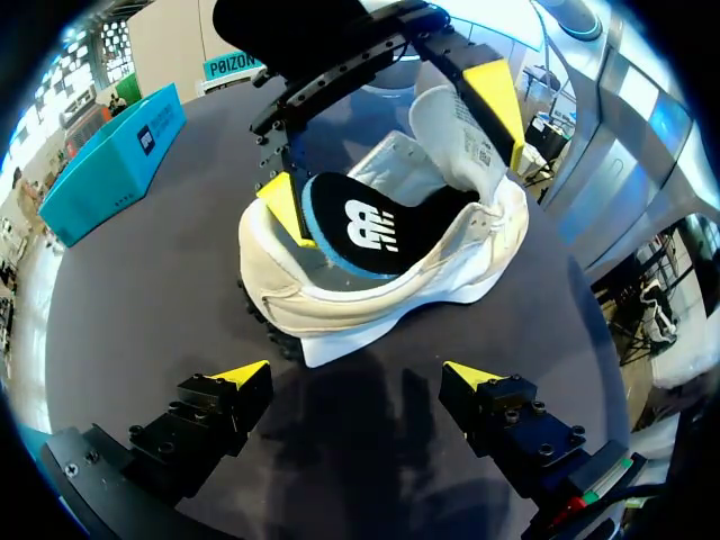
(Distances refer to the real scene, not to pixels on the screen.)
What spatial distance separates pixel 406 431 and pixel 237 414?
0.136 m

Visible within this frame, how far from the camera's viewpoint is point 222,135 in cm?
35.8

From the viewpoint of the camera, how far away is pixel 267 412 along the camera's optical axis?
0.505 feet

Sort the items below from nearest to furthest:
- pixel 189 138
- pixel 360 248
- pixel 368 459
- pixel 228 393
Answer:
pixel 228 393, pixel 360 248, pixel 368 459, pixel 189 138

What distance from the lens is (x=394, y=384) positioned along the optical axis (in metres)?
0.172

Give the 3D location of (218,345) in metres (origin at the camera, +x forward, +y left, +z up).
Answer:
(0.176, 0.122, -0.062)

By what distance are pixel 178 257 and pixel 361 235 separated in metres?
0.238

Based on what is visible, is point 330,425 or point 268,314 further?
point 330,425

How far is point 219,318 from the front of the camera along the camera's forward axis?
0.619 feet

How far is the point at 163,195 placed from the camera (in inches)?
10.70

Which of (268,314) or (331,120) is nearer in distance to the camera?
(268,314)

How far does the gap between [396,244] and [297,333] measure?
74mm

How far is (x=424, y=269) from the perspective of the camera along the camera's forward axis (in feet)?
0.389

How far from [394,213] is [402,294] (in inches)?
1.86

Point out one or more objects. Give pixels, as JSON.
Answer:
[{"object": "shoe", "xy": [383, 280]}]

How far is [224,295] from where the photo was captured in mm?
201

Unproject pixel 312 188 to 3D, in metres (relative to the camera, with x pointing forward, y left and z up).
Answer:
(0.094, 0.019, 0.036)

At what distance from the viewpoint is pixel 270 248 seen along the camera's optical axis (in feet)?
0.296
